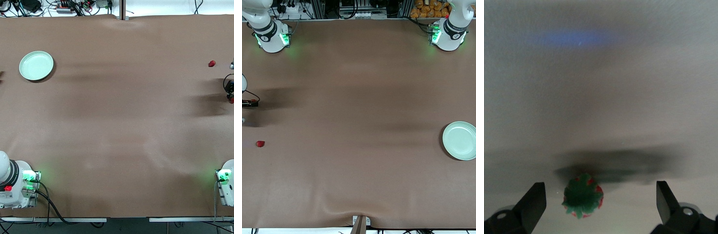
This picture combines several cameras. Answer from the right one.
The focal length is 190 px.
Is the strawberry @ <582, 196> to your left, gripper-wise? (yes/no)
yes
